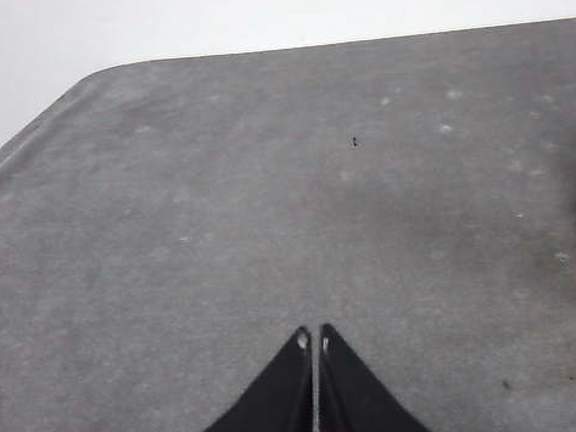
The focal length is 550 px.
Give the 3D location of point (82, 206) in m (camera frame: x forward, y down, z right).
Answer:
(0.431, -0.008, -0.156)

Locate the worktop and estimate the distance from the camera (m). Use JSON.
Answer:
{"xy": [284, 197], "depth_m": 0.399}

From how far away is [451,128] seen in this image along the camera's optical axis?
45.0cm

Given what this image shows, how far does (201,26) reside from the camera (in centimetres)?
67.8

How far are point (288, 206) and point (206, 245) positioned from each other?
64 mm

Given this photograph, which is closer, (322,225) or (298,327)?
(298,327)

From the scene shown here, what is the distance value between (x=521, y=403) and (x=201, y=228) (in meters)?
0.23

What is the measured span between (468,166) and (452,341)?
172 mm

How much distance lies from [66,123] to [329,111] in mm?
278

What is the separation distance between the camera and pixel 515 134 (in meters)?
0.43

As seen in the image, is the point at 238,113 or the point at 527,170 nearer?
the point at 527,170

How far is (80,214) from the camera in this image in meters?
0.42

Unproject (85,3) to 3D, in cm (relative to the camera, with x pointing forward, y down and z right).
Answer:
(67.6, -25.6, -24.1)

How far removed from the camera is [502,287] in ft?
0.95

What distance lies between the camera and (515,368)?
247mm

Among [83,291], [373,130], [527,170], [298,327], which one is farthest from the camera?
[373,130]

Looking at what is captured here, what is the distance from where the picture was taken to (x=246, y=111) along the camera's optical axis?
544mm

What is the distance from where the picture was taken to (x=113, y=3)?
26.47 inches
